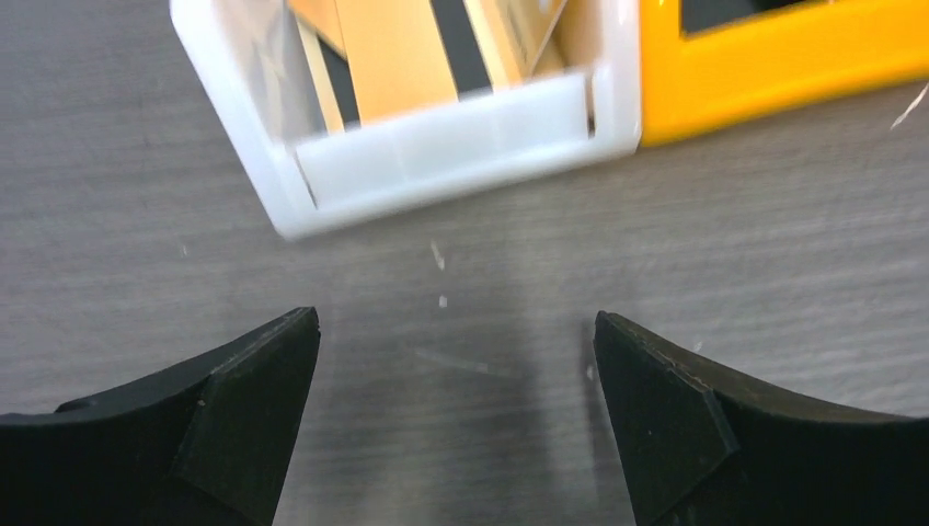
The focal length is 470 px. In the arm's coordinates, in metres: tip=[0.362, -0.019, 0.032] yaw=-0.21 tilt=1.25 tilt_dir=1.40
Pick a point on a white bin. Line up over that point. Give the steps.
White bin: pixel (511, 136)
Going straight down, the gripper lands at: (460, 335)
Offset right in the image ~ 0.021 m
Offset up in the image ~ 0.052 m
Image right, in the arm's axes = (cos(yaw), sin(yaw)) = (cos(-0.21), sin(-0.21)) = (0.978, -0.208)
Image up, in the arm's axes = (-sin(yaw), cos(yaw)) = (0.208, 0.978)
Move = offset right * image right + offset up * image up = 0.021 * (0.978, -0.208) + 0.052 * (0.208, 0.978) = (0.031, 0.046) m
New position = tip + move = (0.362, -0.019) + (0.031, 0.046) = (0.393, 0.027) m
Length of the move = sqrt(0.031**2 + 0.046**2) = 0.055 m
Lined up before moving (within 0.02 m)? 0.055 >= 0.02, so no
